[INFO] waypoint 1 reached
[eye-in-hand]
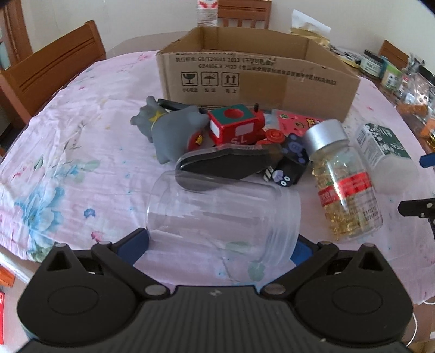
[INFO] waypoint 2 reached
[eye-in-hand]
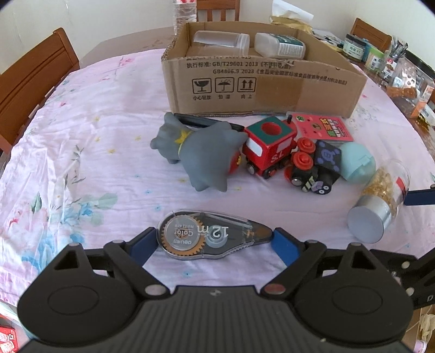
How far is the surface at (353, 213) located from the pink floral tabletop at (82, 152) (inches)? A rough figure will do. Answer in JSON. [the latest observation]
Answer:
{"value_in": 11}
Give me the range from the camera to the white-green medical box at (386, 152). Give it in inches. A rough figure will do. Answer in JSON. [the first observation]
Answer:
{"value_in": 6}
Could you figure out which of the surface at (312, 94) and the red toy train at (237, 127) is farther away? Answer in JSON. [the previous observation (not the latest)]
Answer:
{"value": "surface at (312, 94)"}
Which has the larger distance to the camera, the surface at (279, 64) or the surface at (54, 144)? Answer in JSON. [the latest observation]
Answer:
{"value": "surface at (54, 144)"}
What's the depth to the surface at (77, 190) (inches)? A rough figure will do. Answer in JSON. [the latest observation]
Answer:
{"value_in": 7}
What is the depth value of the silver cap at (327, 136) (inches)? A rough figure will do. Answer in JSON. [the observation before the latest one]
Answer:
{"value_in": 5}
